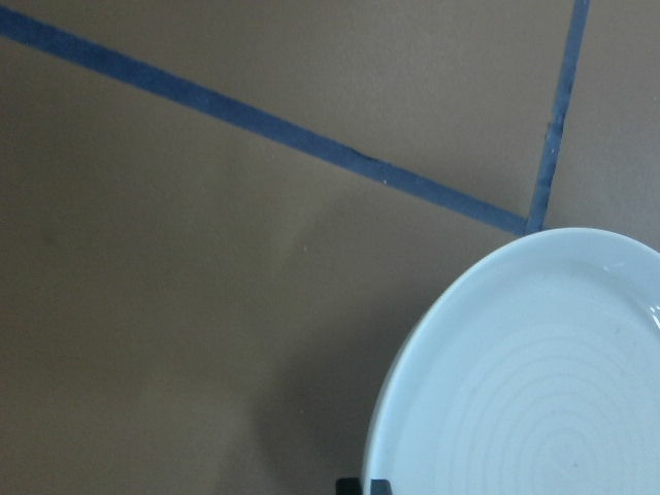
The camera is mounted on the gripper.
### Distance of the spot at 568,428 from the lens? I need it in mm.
204 mm

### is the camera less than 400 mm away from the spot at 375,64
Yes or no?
Yes

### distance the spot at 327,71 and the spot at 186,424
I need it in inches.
6.0 in

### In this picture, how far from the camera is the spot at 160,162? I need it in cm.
17.8 cm

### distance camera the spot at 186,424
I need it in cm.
18.1 cm

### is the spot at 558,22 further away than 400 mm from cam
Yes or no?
No

